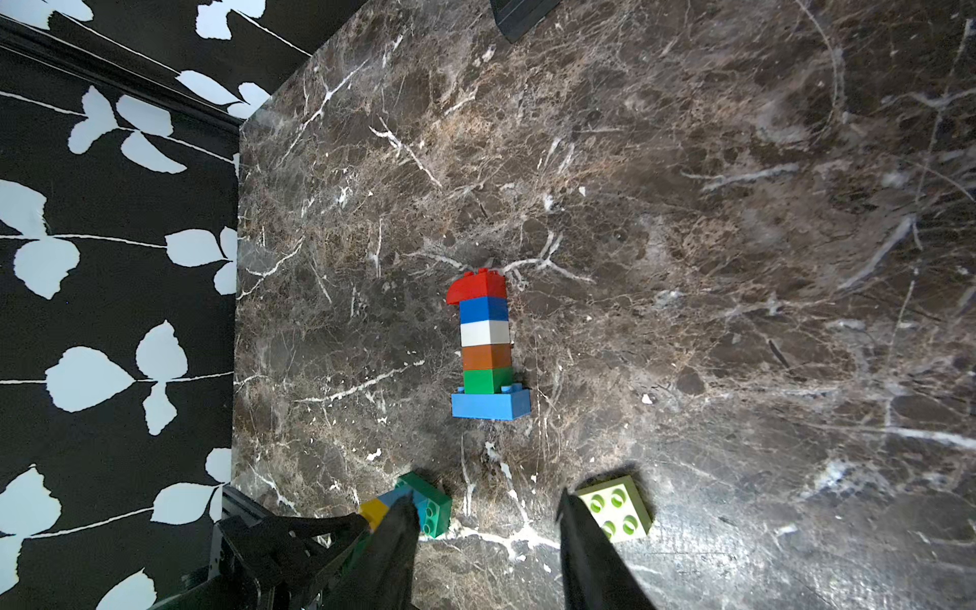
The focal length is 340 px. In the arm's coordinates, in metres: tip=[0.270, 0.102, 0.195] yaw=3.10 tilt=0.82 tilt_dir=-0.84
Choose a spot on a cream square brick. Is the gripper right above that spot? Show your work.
Cream square brick: at (614, 507)
Going straight down, the gripper lands at: (641, 410)
Error right in the image ≈ -0.015 m
Error up in the image ≈ -0.060 m
Image right, in the arm's axes = (cos(yaw), sin(yaw)) = (cos(3.10), sin(3.10)) = (-0.999, 0.042)
Image up, in the arm's axes = (-sin(yaw), cos(yaw)) = (-0.042, -0.999)
Move = error right × image right + error up × image up = -0.015 × (-0.999, 0.042) + (-0.060) × (-0.042, -0.999) = (0.018, 0.059) m
New position = tip + move = (0.270, 0.102) + (0.018, 0.059) = (0.288, 0.161) m
Length of the move = √(0.018² + 0.059²) = 0.062 m
Lined up (within 0.02 m)? 0.062 ≥ 0.02, so no
